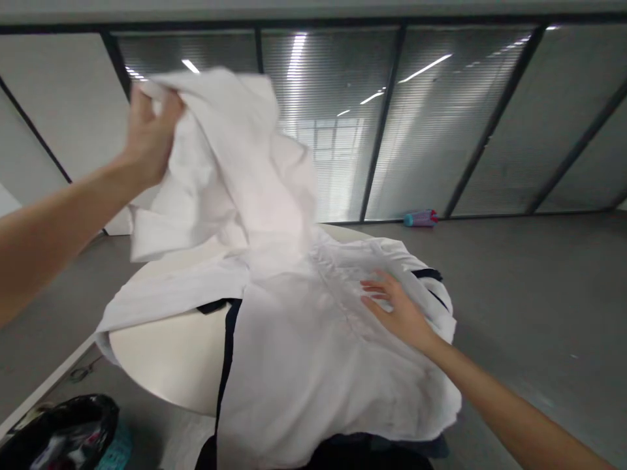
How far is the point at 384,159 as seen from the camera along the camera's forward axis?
274.9 cm

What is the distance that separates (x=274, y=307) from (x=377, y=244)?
428 millimetres

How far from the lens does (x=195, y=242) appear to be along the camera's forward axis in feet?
0.606

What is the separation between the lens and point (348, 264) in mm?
583

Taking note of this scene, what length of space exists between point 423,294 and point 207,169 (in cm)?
50.6

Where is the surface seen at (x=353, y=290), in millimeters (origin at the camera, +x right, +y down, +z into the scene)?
(89, 169, 494)

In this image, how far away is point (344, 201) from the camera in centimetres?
689.0

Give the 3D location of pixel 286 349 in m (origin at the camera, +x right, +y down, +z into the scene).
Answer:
(-0.046, 0.245, 0.331)

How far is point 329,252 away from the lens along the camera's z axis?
63.6cm

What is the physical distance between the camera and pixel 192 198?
0.607ft

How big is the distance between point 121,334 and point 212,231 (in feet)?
1.319

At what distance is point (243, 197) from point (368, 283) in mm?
312

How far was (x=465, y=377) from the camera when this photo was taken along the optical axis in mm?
283

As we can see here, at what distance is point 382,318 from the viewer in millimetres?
342

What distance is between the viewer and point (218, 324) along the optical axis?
396 mm

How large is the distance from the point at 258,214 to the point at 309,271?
34.7 cm

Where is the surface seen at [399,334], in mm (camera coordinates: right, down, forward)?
(123, 194, 327)
